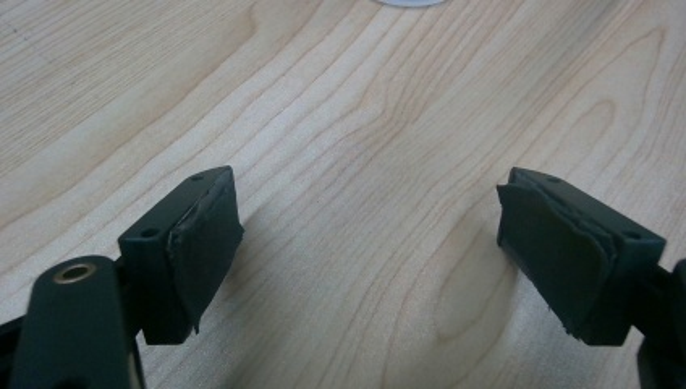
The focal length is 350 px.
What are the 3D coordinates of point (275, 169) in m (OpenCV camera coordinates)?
(-0.021, -0.008, 0.112)

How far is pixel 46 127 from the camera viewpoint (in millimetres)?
118

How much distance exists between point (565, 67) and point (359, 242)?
4.09 inches

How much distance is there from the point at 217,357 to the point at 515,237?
0.08 m

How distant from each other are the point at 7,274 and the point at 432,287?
4.66 inches

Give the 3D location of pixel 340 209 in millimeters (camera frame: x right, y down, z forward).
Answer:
(-1, 4, 106)

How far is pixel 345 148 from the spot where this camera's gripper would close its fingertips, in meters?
0.02

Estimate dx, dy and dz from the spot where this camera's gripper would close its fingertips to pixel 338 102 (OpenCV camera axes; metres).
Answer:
(-0.011, -0.034, 0.011)

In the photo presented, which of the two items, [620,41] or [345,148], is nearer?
[345,148]

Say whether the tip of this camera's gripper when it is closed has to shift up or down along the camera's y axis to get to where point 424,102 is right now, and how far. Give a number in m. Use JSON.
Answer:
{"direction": "up", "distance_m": 0.034}

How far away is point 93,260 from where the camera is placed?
0.211 feet

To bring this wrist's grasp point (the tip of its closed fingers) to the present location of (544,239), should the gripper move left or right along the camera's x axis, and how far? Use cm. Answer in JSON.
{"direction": "right", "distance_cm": 3.3}

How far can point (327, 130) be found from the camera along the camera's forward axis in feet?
0.39

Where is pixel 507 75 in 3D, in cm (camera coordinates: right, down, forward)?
(6.0, -4.4, 12.9)

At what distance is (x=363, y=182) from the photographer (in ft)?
0.36

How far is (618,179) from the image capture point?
0.363ft

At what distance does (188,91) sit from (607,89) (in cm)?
15.1

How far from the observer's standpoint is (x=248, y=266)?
0.323 ft

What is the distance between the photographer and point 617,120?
12.0 cm

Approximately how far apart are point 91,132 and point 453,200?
12.1 centimetres

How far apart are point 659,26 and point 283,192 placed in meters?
0.16

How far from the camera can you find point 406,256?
3.93 inches

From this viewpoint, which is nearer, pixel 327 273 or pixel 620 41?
pixel 327 273

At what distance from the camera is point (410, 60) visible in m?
0.13
